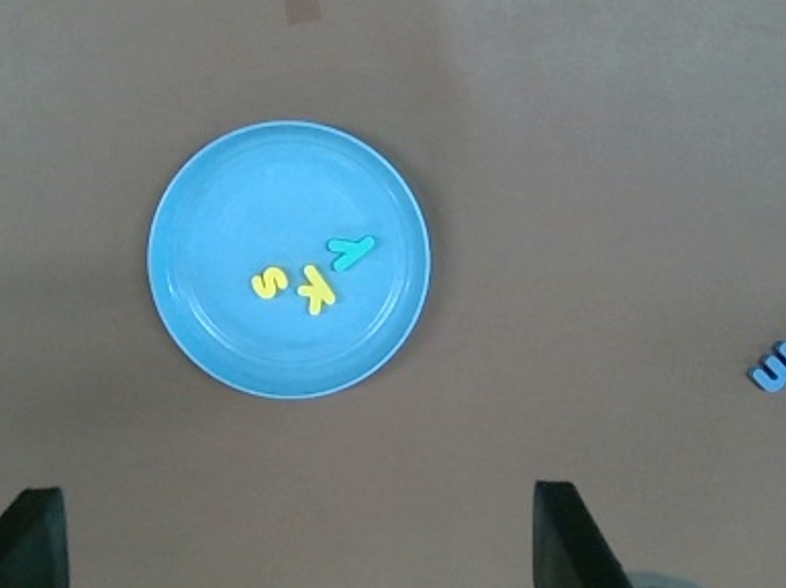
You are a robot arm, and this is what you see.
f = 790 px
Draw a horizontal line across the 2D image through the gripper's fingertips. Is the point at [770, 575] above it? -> no
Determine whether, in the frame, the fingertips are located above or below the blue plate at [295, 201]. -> below
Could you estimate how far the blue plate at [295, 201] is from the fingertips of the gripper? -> about 41.1 centimeters
